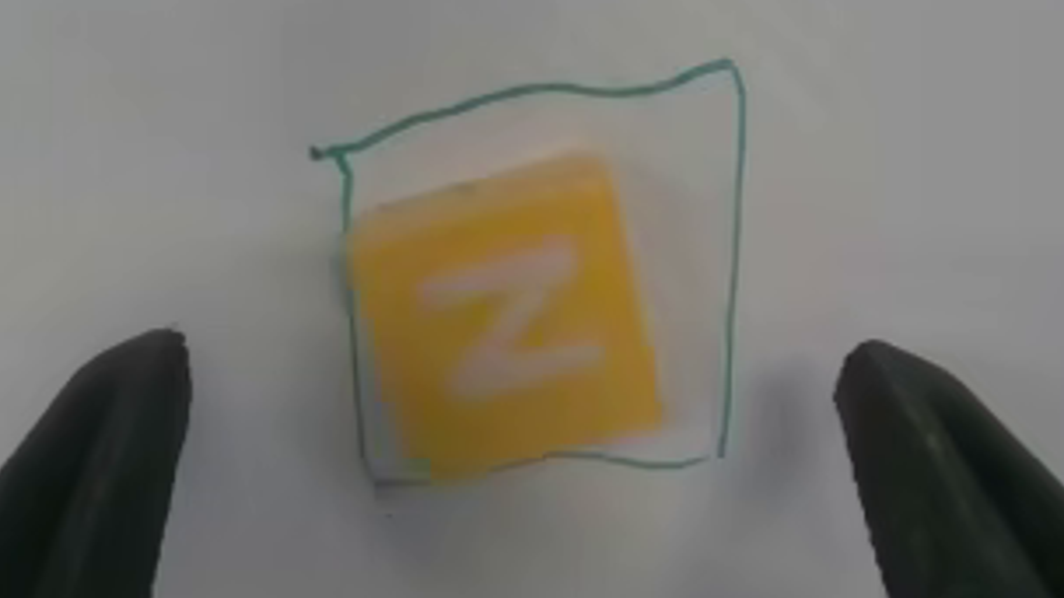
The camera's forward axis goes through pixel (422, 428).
position of the thin green drawn square wrt camera, x right, y down, z forward, units centimetres?
Answer: (-0.9, -3.2, 13.3)
